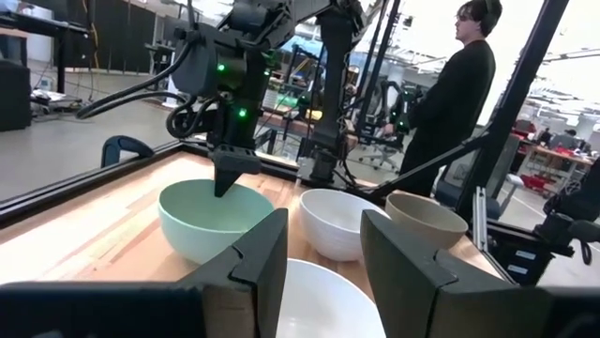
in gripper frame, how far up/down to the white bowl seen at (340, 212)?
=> down 198 mm
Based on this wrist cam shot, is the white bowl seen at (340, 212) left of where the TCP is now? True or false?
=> false
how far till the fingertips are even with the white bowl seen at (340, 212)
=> 388 mm
